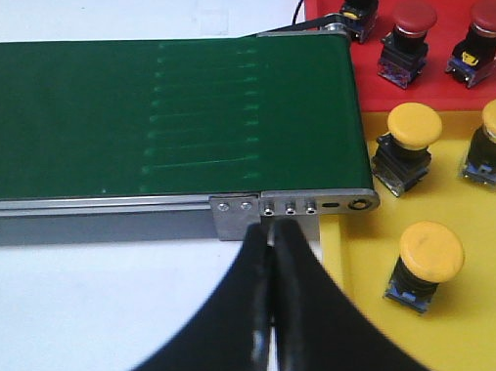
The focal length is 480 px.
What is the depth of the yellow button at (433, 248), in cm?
30.3
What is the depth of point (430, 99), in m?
0.42
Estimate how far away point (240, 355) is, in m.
0.06
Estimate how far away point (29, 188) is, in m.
0.32
